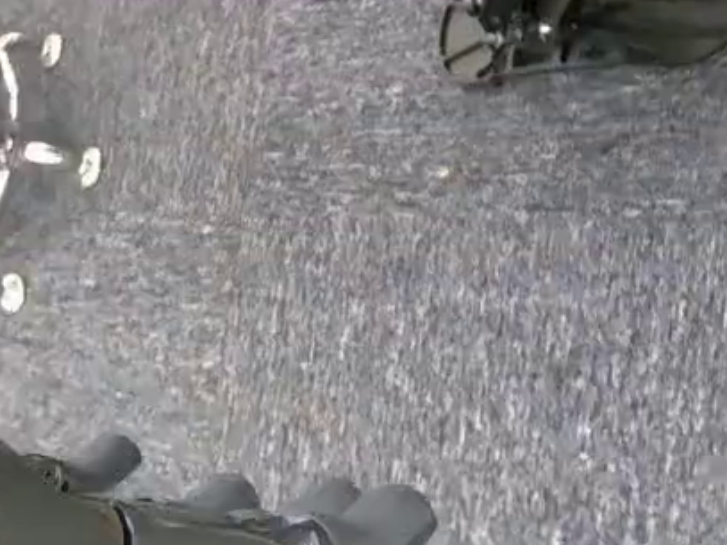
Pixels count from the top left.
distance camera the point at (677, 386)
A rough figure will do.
0.72 meters.
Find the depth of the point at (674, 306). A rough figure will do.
0.74 meters.
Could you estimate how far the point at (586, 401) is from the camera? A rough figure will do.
0.75 meters.
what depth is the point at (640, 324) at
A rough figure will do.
0.75 meters.
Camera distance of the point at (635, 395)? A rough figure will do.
0.74 meters.
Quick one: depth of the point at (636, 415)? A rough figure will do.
0.73 meters.
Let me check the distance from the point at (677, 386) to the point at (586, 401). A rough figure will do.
0.08 meters.
